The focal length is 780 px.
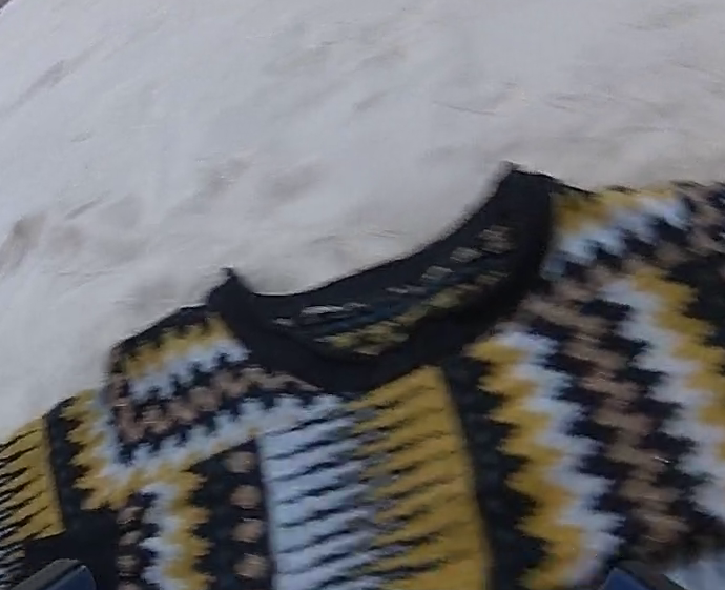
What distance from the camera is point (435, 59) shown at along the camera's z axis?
494 mm

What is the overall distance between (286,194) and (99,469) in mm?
194

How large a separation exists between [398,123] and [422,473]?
0.792ft

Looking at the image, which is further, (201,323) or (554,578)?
(201,323)

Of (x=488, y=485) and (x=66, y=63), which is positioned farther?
(x=66, y=63)

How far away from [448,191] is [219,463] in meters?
0.175

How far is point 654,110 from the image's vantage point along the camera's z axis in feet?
1.225

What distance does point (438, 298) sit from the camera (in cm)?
34.5

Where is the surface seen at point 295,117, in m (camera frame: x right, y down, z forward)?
(-0.045, -0.120, 0.522)

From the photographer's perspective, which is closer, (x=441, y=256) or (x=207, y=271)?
(x=441, y=256)

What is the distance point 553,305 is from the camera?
31.3 centimetres

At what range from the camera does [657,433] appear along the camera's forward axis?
256mm

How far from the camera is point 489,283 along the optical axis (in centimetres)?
33.7

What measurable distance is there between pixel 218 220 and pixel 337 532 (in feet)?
0.818

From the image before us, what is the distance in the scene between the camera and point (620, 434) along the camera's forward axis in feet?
0.861

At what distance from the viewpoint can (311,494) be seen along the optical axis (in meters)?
0.305

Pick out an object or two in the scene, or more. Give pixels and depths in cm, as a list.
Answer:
- small knit sweater (430, 456): 29.3 cm
- cream bedspread (451, 15): 52.6 cm

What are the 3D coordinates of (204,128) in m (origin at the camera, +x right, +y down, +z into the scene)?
(-0.117, -0.125, 0.572)
